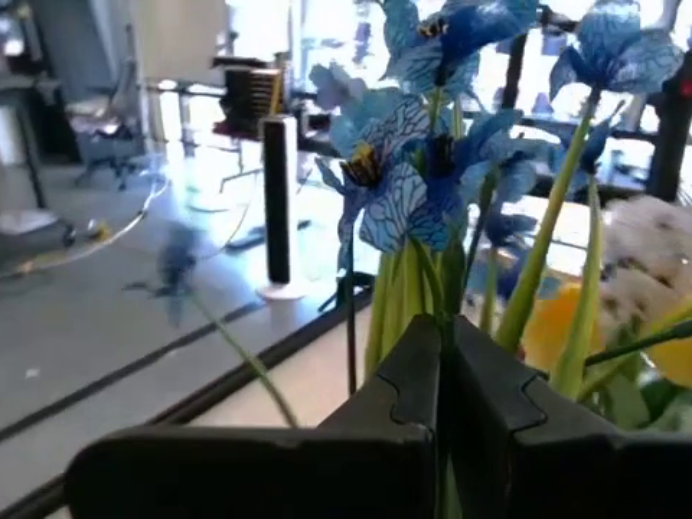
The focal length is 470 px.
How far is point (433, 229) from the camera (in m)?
0.111
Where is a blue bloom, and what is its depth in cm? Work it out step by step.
Location: (381, 188)
Opposite edges: (368, 120), (396, 250)
Size in pixels = √((396 - 368)² + (250 - 120)²) = 133 px
Actual size ≈ 3.2 cm
Distance from the camera = focal length × actual size / size in pixels = 470 × 3.2 / 133 = 11.3 cm
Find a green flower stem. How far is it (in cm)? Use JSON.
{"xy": [263, 369], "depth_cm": 58.3}
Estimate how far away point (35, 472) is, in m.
1.496
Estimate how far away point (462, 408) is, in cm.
8.1
